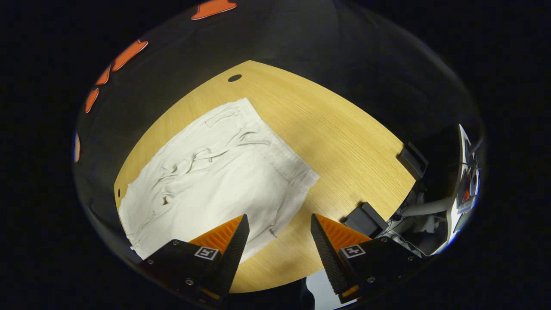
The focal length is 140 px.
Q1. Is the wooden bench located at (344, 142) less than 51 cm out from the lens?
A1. yep

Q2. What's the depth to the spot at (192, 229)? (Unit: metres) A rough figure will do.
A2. 0.19 m

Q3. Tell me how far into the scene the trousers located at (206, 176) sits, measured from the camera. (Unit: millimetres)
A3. 238 mm

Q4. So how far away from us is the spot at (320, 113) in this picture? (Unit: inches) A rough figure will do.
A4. 11 in

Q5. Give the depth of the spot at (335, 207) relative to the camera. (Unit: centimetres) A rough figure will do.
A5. 19 cm

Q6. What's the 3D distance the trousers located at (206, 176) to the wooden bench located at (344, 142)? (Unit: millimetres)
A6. 276 mm

